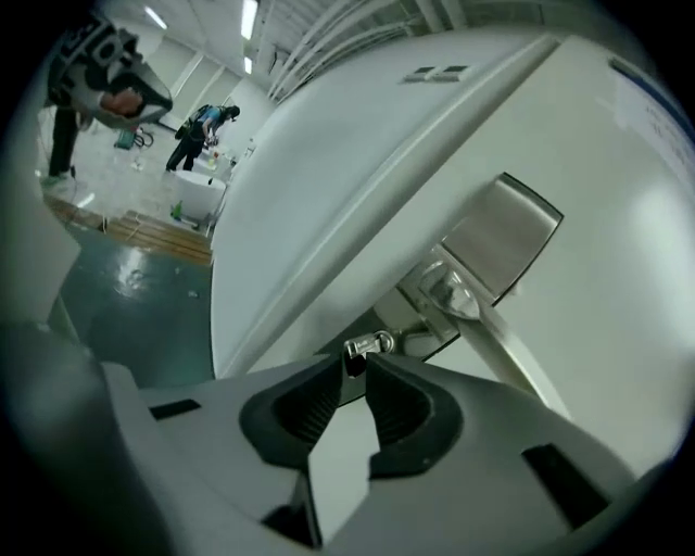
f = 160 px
| point column 421, row 231 depth value | 16.6 centimeters |
| d(point column 379, row 315, point column 228, row 236) | 128.8 centimeters |
| lens-to-point column 379, row 315 distance | 16.2 centimeters |
